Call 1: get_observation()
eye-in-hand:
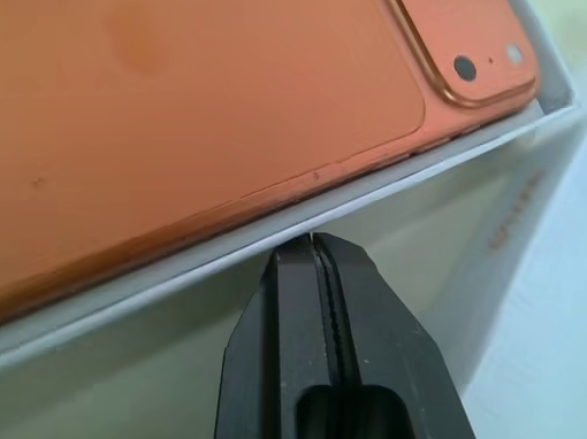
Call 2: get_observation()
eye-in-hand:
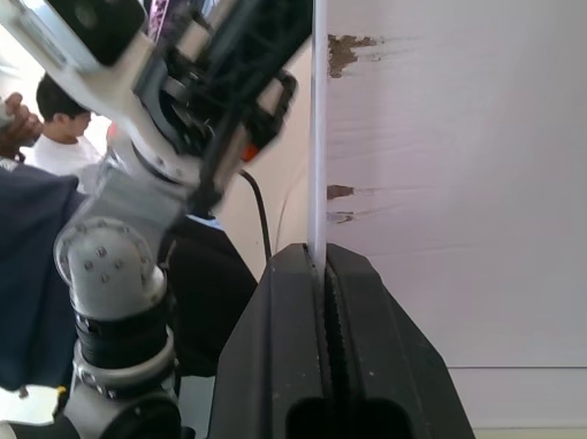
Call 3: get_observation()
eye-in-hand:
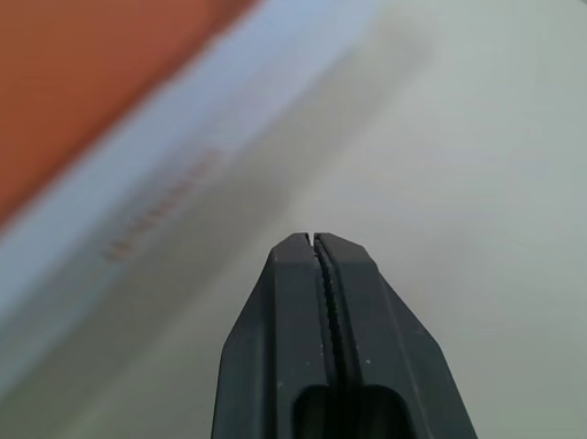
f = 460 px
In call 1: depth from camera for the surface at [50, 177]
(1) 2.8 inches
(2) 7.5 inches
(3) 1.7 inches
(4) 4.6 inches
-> (1)
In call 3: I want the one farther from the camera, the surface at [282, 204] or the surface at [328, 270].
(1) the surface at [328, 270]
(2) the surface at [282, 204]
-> (2)
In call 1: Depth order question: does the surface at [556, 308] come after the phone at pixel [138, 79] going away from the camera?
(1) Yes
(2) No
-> (1)
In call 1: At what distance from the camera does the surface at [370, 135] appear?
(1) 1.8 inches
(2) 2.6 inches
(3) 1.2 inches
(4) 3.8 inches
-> (4)
